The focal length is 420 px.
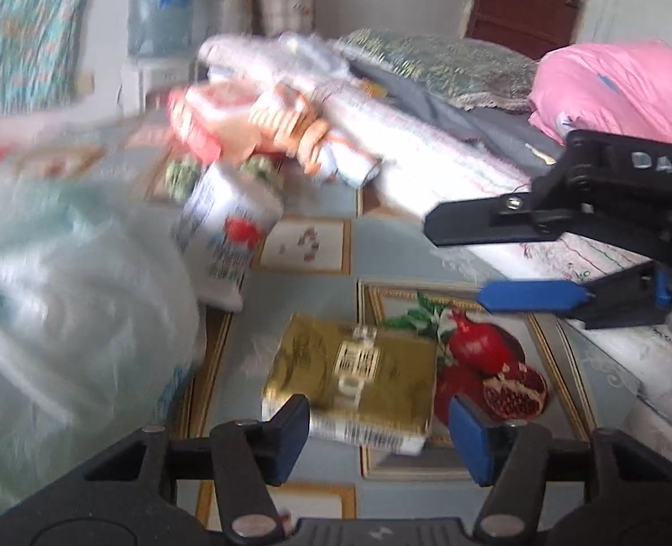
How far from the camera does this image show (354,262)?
0.293 m

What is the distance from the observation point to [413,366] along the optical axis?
19.1 cm

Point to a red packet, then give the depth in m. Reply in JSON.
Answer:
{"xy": [207, 115], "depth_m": 0.387}

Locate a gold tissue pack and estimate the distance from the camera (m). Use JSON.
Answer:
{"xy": [356, 377], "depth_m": 0.184}

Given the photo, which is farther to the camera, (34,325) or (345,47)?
(345,47)

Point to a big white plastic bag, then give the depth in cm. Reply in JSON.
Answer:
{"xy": [38, 327], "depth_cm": 12.5}

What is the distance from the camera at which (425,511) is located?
0.160 meters

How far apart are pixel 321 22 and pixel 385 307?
7.083ft

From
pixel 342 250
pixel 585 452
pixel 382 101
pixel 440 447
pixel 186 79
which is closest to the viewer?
pixel 585 452

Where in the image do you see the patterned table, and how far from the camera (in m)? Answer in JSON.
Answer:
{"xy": [404, 253], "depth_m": 0.303}

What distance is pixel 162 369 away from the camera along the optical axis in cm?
16.2

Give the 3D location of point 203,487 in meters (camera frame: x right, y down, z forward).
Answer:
(-0.060, 0.091, 0.161)

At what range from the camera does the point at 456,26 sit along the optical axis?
2.561 metres

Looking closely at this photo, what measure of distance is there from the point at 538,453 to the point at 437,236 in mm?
101

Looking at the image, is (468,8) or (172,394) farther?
(468,8)

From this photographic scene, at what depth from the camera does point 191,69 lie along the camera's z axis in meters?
1.484

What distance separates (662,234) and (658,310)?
7.3 cm

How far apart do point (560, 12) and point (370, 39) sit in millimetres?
2304

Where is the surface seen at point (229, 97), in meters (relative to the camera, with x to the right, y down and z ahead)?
(-0.116, -0.187, 0.417)

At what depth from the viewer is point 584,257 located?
257 millimetres

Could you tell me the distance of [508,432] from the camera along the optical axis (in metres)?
0.092
